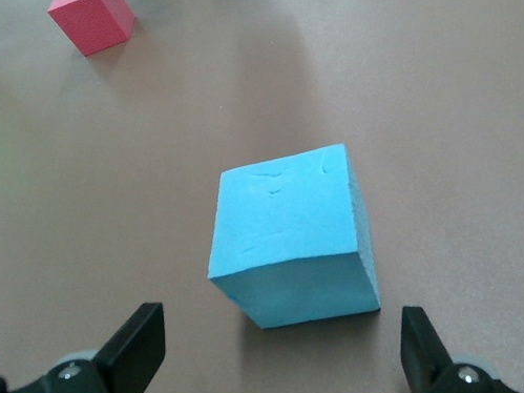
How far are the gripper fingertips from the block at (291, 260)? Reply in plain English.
From the end effector fingertips to the block at (291, 260) it is 2.5 cm.
